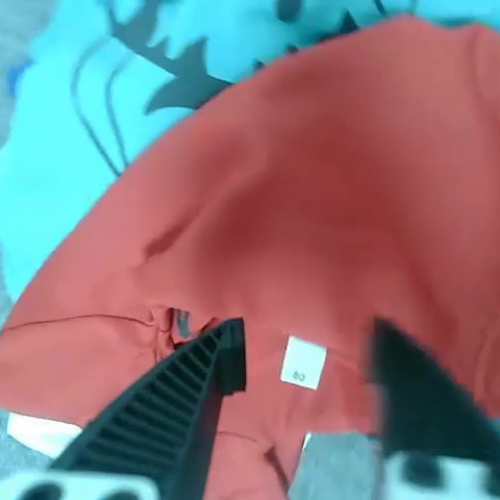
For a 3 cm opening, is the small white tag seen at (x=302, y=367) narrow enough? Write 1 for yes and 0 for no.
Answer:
1
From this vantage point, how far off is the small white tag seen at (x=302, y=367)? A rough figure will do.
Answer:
~17 cm.
